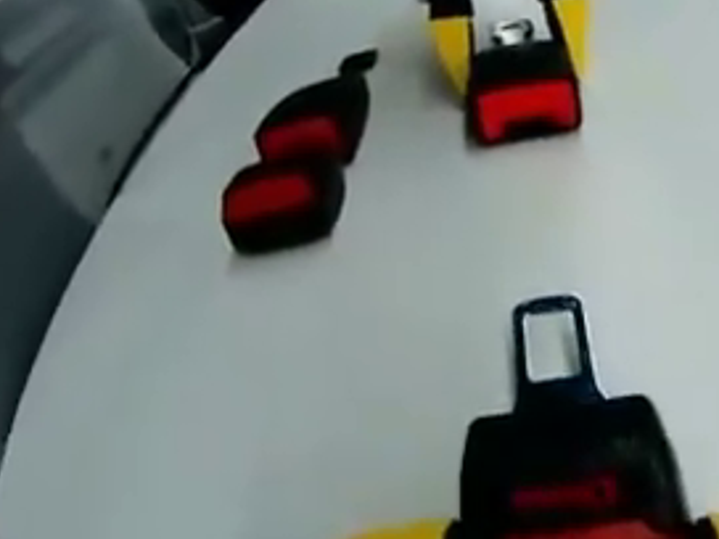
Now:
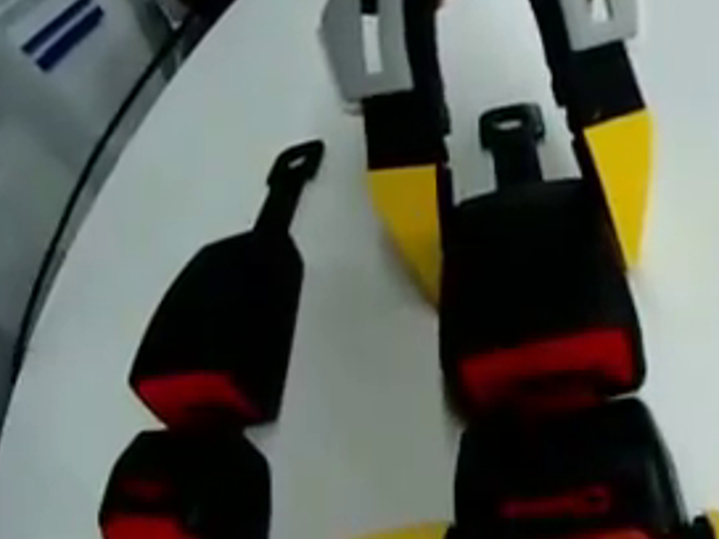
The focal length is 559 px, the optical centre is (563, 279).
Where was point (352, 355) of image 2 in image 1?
[405, 134]
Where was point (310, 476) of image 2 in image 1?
[374, 186]
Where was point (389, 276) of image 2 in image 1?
[429, 102]
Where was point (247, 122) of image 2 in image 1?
[311, 50]
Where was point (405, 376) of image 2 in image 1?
[440, 138]
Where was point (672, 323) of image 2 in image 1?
[604, 106]
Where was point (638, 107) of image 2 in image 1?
out of view
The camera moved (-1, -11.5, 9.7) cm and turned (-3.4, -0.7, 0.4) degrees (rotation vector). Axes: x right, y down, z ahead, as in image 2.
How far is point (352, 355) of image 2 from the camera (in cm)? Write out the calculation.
Match in image 1: (405, 134)
Lens distortion: too large to triangulate
Estimated depth ≈ 17.2 cm
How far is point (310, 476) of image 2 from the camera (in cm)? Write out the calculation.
Match in image 1: (374, 186)
Lens distortion: too large to triangulate
Estimated depth ≈ 14.5 cm
